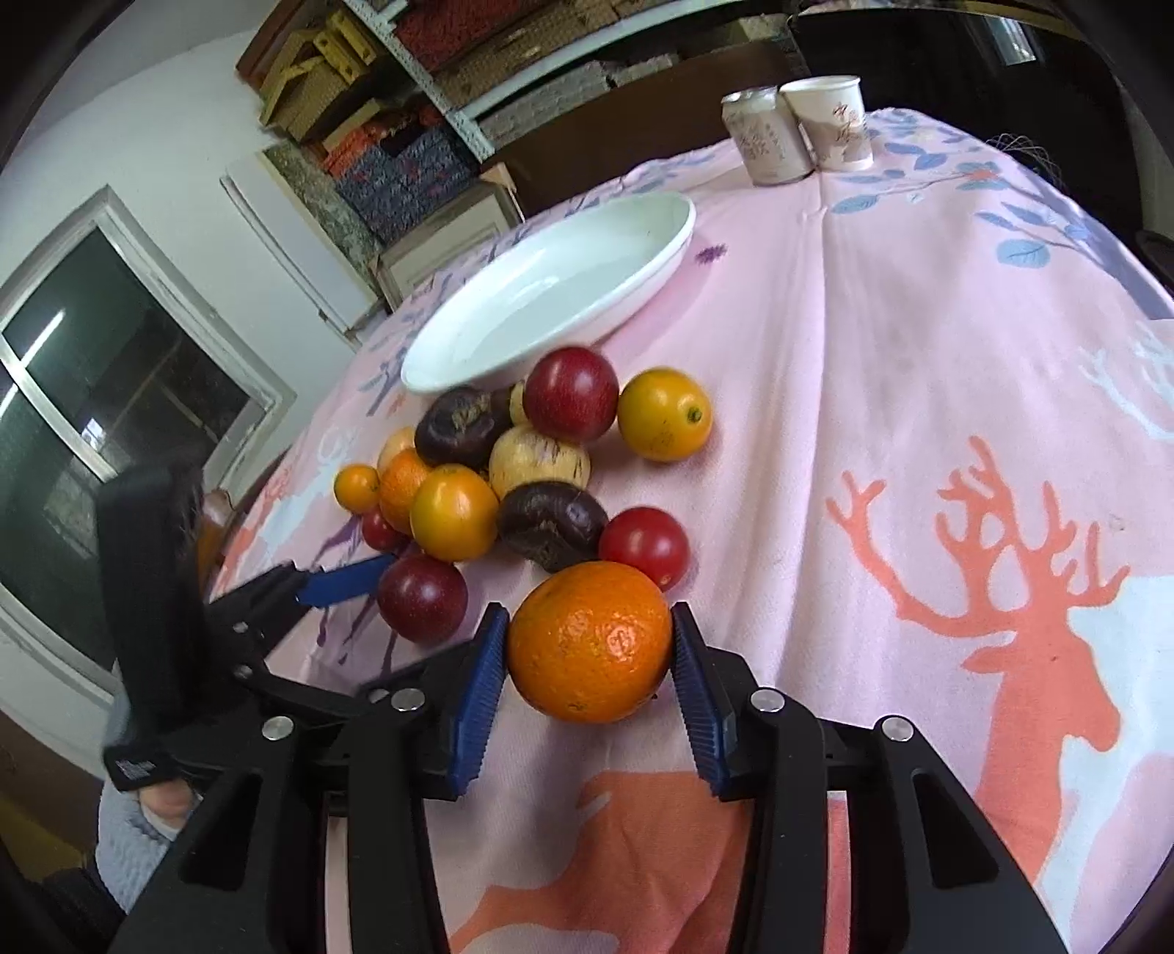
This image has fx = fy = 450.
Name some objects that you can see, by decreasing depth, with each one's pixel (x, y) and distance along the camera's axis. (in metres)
white oval plate: [580, 277], 0.338 m
pale yellow round fruit: [523, 455], 0.172 m
dark brown mushroom: [557, 525], 0.151 m
red cherry tomato: [650, 541], 0.136 m

